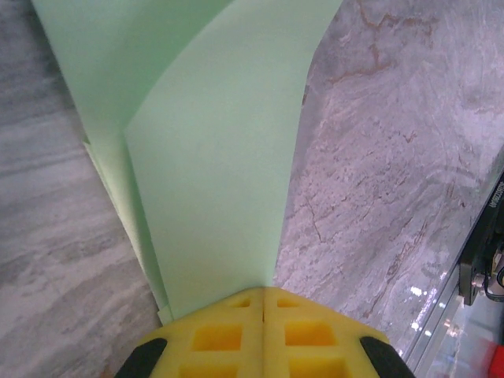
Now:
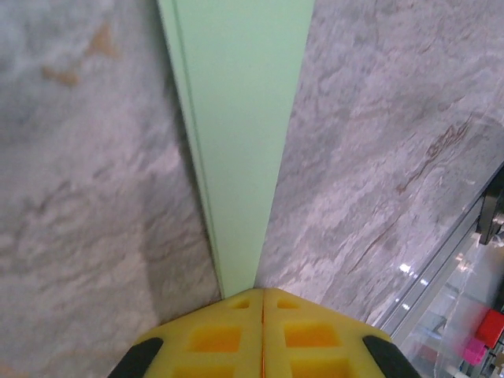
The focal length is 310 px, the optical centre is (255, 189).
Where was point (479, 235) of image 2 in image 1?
[462, 298]
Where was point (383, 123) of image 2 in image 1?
[338, 282]
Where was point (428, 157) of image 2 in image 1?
[389, 276]
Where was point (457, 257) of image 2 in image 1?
[444, 324]
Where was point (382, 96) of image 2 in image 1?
[332, 267]
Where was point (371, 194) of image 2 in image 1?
hidden
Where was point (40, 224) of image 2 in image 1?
out of view
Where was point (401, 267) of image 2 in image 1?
hidden
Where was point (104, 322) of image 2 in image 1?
out of view
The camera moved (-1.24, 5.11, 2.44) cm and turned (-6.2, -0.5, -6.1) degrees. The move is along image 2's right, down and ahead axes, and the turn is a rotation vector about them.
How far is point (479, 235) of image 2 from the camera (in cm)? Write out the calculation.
Same point in image 1: (462, 298)
Lens distortion: small
With the camera's turn undone = (462, 298) rotated by (6.2, 0.5, 6.1) degrees = (448, 283)
Shift in y = 283 - 235 = 48 px
Pixels from centre = 283 - 189 = 94 px
Depth = (focal length * move down - pixels from centre * move ahead) / shift = (310 * 5.11 - 94 * 2.44) / 48 = (1584.1 - 229.36) / 48 = 1354.74 / 48 = 28.2 cm
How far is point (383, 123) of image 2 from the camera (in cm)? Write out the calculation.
Same point in image 1: (338, 282)
Lens distortion: small
With the camera's turn undone = (338, 282) rotated by (6.2, 0.5, 6.1) degrees = (330, 255)
Shift in y = 255 - 123 = 132 px
Pixels from centre = 255 - 189 = 66 px
Depth = (focal length * move down - pixels from centre * move ahead) / shift = (310 * 5.11 - 66 * 2.44) / 132 = (1584.1 - 161.04) / 132 = 1423.06 / 132 = 10.8 cm
